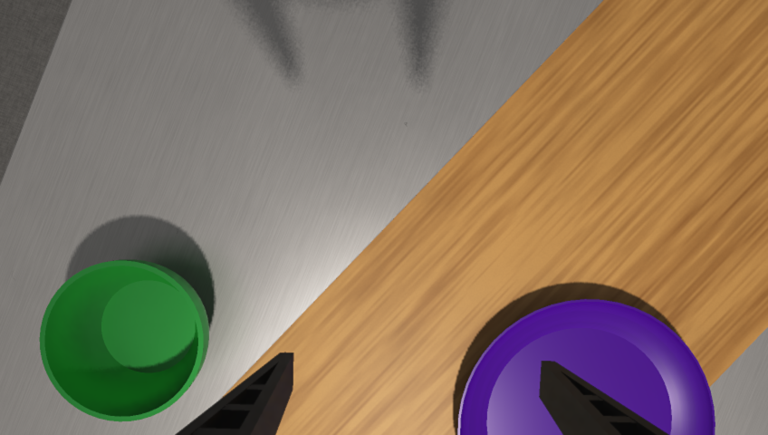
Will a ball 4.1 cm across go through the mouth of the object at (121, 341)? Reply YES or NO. YES
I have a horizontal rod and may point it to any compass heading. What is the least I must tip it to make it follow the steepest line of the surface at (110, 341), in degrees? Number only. 0
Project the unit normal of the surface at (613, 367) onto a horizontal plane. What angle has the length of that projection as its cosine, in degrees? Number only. 90
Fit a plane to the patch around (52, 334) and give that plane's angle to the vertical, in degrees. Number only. 4
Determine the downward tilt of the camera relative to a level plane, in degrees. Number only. 88
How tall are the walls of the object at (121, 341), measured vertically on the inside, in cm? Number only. 3.3
